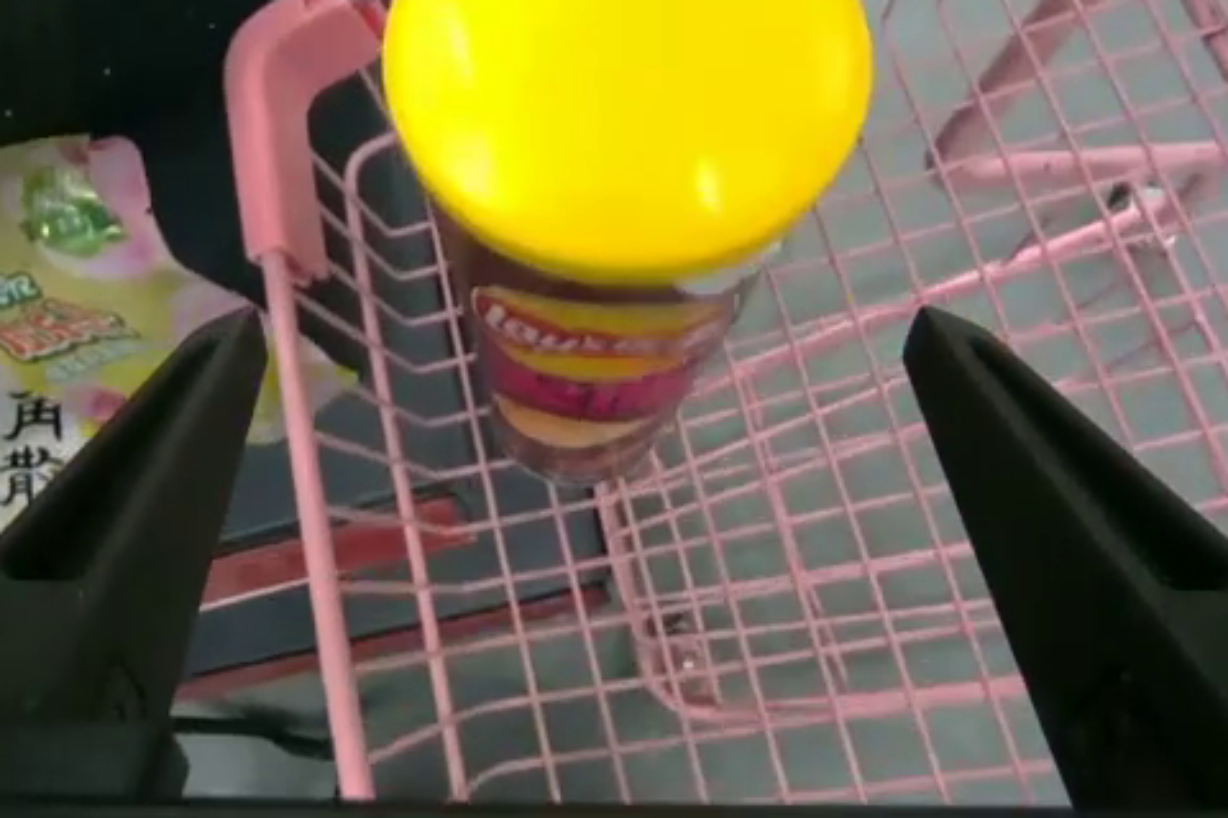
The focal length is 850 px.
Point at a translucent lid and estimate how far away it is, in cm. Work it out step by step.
Pixel: (630, 44)
Edges: (387, 94), (868, 94)
Apparent size = 868 - 387 = 481 px
Physical size ≈ 7.0 cm
Distance from the camera = focal length × physical size / apparent size = 850 × 7.0 / 481 = 12.4 cm
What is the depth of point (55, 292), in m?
0.324
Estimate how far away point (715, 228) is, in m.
0.118
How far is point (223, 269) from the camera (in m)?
0.491
